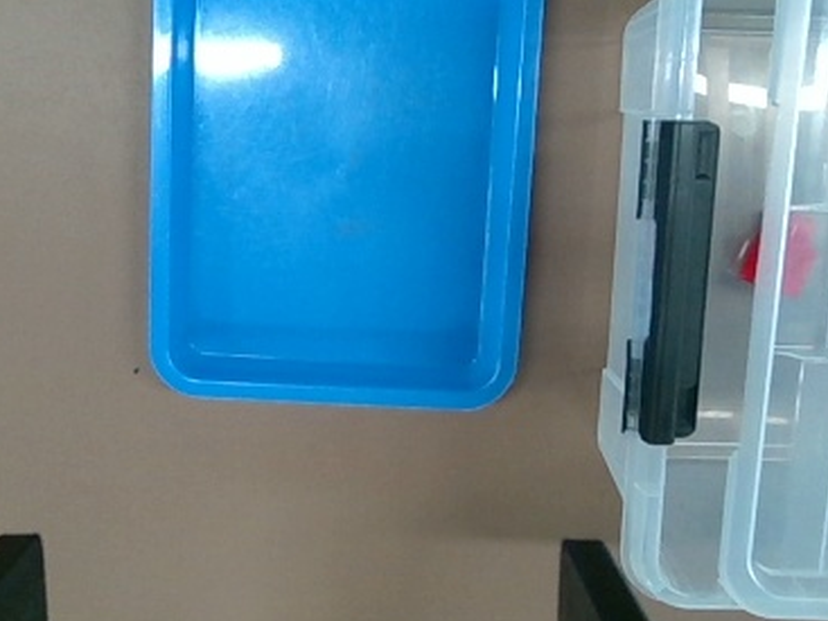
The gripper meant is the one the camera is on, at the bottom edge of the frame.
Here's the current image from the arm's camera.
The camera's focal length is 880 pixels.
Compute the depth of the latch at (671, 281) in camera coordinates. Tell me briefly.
The depth of the latch at (671, 281) is 47 centimeters.
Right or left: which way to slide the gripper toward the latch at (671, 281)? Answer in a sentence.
The side of the gripper that the latch at (671, 281) is on is the right.
